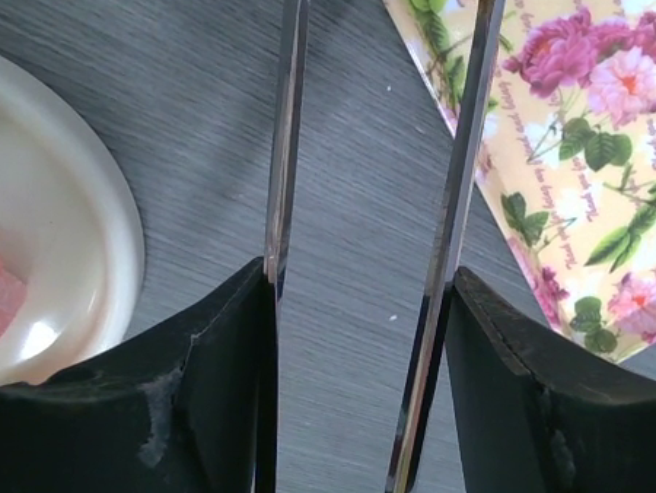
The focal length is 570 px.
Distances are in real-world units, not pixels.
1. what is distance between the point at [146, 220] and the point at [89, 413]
~181 millimeters
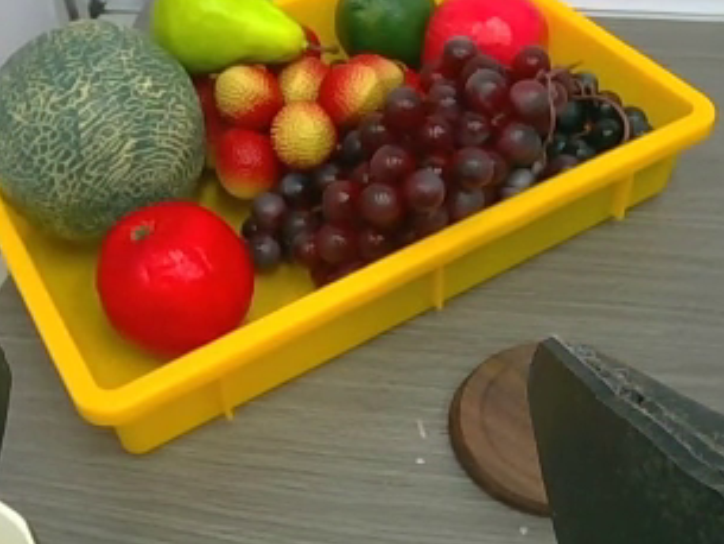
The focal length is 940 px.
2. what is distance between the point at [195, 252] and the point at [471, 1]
~251 millimeters
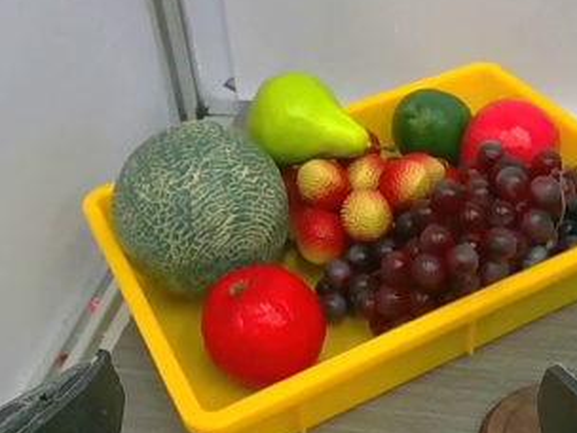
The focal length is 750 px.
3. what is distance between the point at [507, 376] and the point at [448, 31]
~357 millimeters
